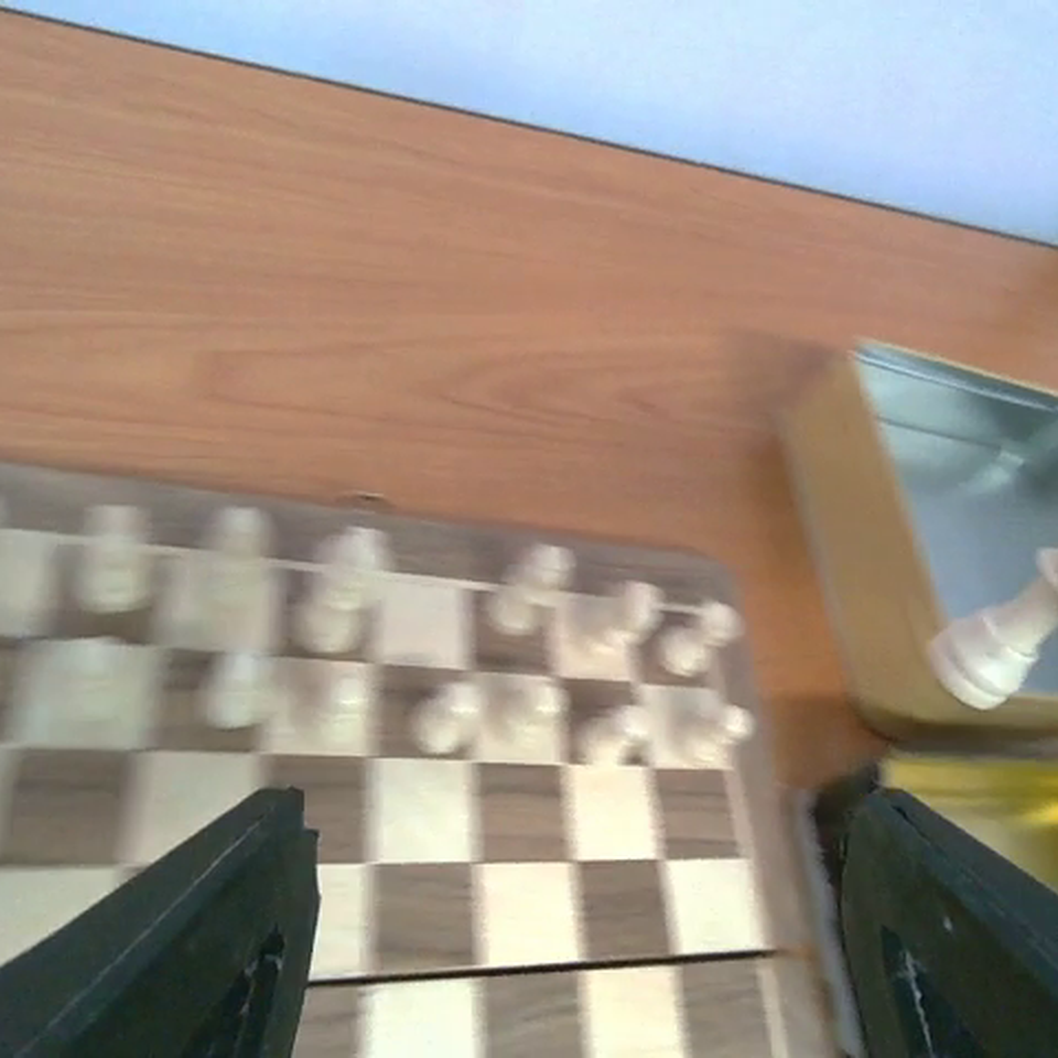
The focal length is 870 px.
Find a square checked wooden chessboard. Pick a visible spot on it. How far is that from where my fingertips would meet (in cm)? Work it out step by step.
Where the fingertips would meet: at (582, 847), depth: about 9.5 cm
Square checked wooden chessboard: at (497, 854), depth: about 25.1 cm
Forward = object depth - fingertip depth = 25.1 - 9.5 = 15.6 cm
Right of the fingertips: about -2.3 cm
Down from the fingertips: about 5.9 cm
Total distance = sqrt(forward^2 + right^2 + down^2) = sqrt(15.6^2 + (-2.3)^2 + 5.9^2) = 16.8 cm
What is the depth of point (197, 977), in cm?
6.8
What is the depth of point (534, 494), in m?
0.359
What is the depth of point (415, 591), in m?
0.285
